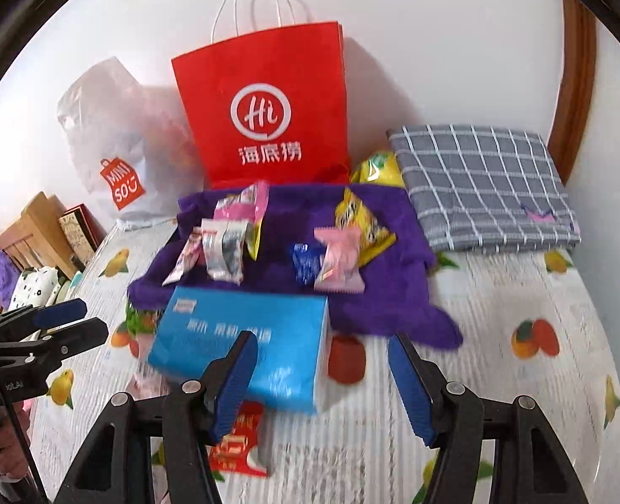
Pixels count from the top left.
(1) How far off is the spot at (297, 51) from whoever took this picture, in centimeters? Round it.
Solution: around 25 cm
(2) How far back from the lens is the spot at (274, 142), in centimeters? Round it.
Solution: around 34 cm
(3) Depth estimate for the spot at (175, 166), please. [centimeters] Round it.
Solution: around 37 cm
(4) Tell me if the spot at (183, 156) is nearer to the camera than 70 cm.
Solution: yes
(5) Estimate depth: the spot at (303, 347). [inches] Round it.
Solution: around 7 in
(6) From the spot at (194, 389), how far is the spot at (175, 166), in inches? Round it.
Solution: around 16 in
